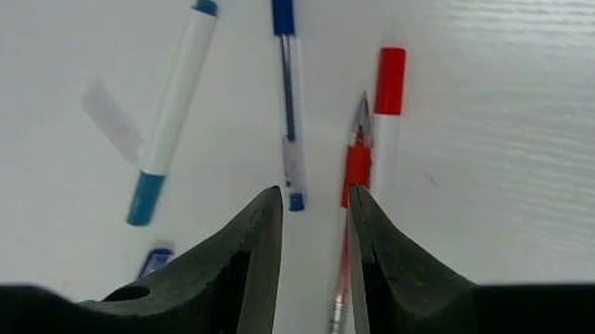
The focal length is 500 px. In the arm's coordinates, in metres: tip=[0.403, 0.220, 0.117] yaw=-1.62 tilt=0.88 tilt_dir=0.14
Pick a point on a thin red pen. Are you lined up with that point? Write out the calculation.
Thin red pen: at (357, 165)
Going straight down, the gripper lands at: (362, 170)
Gap right in the image ~ -0.003 m
Gap up in the image ~ 0.002 m
Image right, in the arm's axes = (cos(yaw), sin(yaw)) = (cos(-1.62), sin(-1.62)) = (-0.049, -0.999)
Image up, in the arm's axes = (-sin(yaw), cos(yaw)) = (0.999, -0.049)
Move = gap right * image right + gap up * image up = -0.003 * (-0.049, -0.999) + 0.002 * (0.999, -0.049) = (0.002, 0.003) m
Target = tip + move = (0.403, 0.220) + (0.002, 0.003) = (0.405, 0.223) m
Length of the move = sqrt(0.002**2 + 0.003**2) = 0.004 m
Lined up (within 0.02 m)? 0.004 < 0.02, so yes
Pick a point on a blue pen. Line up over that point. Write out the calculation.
Blue pen: at (288, 90)
Going straight down, the gripper lands at: (362, 170)
Gap right in the image ~ -0.037 m
Gap up in the image ~ 0.038 m
Image right, in the arm's axes = (cos(yaw), sin(yaw)) = (cos(-1.62), sin(-1.62)) = (-0.049, -0.999)
Image up, in the arm's axes = (-sin(yaw), cos(yaw)) = (0.999, -0.049)
Move = gap right * image right + gap up * image up = -0.037 * (-0.049, -0.999) + 0.038 * (0.999, -0.049) = (0.040, 0.035) m
Target = tip + move = (0.403, 0.220) + (0.040, 0.035) = (0.443, 0.255) m
Length of the move = sqrt(0.040**2 + 0.035**2) = 0.053 m
Lined up already (within 0.02 m)? 0.053 >= 0.02, so no
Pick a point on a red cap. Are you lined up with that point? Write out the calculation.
Red cap: at (389, 109)
Going straight down, the gripper lands at: (362, 170)
Gap right in the image ~ 0.012 m
Gap up in the image ~ 0.028 m
Image right, in the arm's axes = (cos(yaw), sin(yaw)) = (cos(-1.62), sin(-1.62)) = (-0.049, -0.999)
Image up, in the arm's axes = (-sin(yaw), cos(yaw)) = (0.999, -0.049)
Move = gap right * image right + gap up * image up = 0.012 * (-0.049, -0.999) + 0.028 * (0.999, -0.049) = (0.027, -0.013) m
Target = tip + move = (0.403, 0.220) + (0.027, -0.013) = (0.430, 0.207) m
Length of the move = sqrt(0.027**2 + (-0.013)**2) = 0.030 m
Lined up (within 0.02 m)? 0.030 >= 0.02, so no
